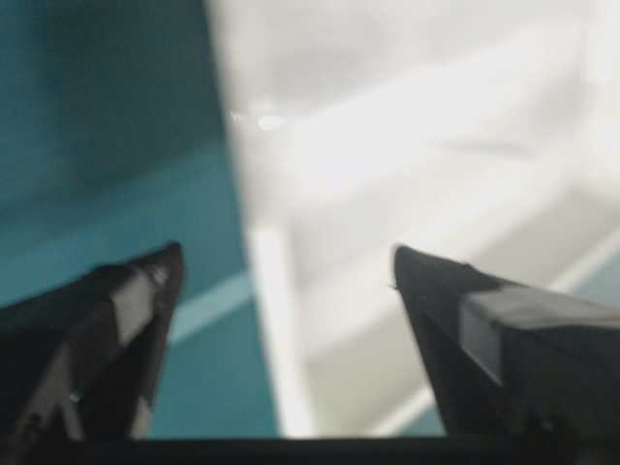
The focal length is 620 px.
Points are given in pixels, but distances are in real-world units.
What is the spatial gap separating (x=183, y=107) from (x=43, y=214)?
0.183 feet

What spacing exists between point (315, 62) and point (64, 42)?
9.2 cm

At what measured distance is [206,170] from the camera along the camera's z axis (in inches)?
8.50

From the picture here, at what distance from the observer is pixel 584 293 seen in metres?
0.452

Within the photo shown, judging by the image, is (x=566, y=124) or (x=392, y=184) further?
(x=566, y=124)

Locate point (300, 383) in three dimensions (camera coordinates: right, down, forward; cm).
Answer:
(0.1, 7.0, 28.0)

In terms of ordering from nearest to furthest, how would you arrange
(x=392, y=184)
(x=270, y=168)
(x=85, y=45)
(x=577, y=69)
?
(x=85, y=45)
(x=270, y=168)
(x=392, y=184)
(x=577, y=69)

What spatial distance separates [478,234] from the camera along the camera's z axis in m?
0.336

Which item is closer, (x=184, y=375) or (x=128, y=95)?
(x=128, y=95)

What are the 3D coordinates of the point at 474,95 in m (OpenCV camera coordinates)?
(0.084, -0.064, 0.295)

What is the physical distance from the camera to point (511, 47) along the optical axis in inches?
11.92

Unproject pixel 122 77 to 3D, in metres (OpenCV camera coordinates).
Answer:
(-0.053, -0.046, 0.187)

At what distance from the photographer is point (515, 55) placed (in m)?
0.307

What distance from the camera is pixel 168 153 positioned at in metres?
0.204

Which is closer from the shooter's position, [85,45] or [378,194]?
[85,45]

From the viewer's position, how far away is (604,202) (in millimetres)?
387

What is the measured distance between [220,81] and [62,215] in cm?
6.8

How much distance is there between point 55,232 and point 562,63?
0.918ft

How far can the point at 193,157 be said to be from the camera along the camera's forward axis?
0.211 meters

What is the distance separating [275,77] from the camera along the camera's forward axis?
0.222m

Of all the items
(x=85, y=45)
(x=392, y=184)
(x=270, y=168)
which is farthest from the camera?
(x=392, y=184)

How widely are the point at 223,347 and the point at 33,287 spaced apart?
0.267ft

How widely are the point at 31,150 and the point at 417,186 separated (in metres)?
0.174
